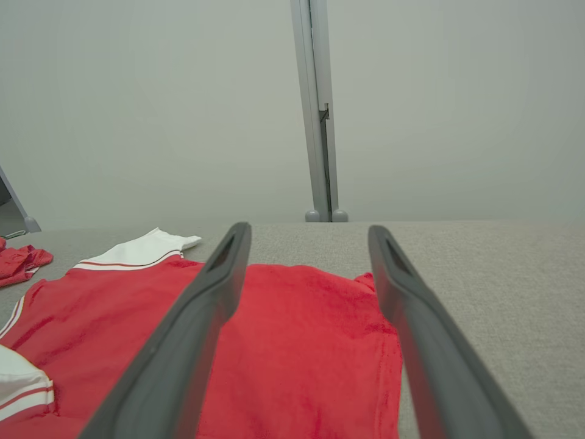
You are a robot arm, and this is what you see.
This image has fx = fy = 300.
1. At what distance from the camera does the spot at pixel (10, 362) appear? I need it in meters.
It's roughly 0.26 m from the lens.
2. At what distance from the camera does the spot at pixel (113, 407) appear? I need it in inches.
It's roughly 2 in from the lens.
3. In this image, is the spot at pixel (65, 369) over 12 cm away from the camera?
yes
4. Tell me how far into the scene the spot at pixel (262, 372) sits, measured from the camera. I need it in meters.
Estimated at 0.24 m.
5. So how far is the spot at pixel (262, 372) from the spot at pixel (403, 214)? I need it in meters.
About 0.57 m.
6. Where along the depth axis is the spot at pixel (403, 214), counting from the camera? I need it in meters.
I'd say 0.71 m.
